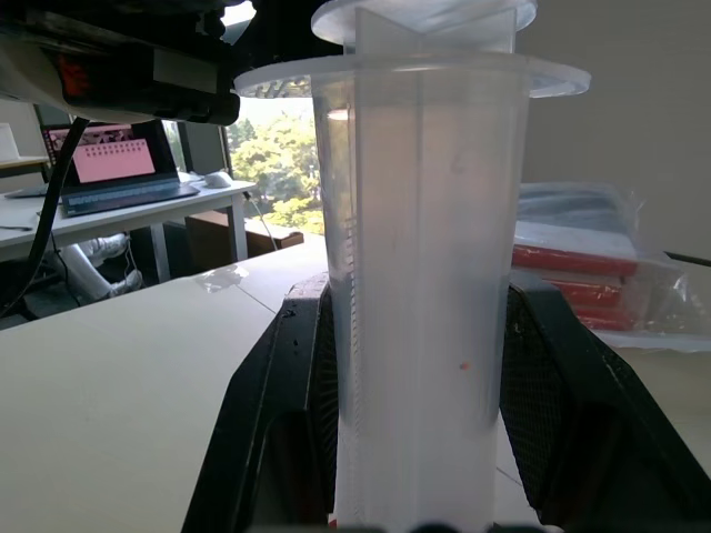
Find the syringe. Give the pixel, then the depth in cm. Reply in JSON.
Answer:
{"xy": [417, 255], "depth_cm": 7.2}

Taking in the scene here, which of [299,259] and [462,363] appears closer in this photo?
[462,363]

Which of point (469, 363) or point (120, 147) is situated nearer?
point (469, 363)

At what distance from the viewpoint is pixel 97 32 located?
97 millimetres

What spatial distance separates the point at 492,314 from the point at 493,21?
0.157ft

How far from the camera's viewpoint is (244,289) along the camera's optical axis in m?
0.541

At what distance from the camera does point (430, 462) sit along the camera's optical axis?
0.279 feet

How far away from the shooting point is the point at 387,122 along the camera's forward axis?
67 mm

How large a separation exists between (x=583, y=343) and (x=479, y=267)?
0.019 metres

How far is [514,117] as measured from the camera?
0.069 m

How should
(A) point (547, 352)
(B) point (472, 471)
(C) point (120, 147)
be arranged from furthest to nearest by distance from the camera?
(C) point (120, 147), (B) point (472, 471), (A) point (547, 352)

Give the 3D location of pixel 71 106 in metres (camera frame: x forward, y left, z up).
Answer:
(0.119, 0.076, 0.044)

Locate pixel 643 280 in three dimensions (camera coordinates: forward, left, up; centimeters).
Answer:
(34.3, -23.2, -1.2)

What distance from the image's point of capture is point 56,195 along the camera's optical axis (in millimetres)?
211

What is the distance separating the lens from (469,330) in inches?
2.98

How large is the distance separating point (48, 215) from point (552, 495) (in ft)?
0.778

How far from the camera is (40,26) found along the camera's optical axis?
0.310ft

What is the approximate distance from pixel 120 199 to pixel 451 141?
0.999 meters
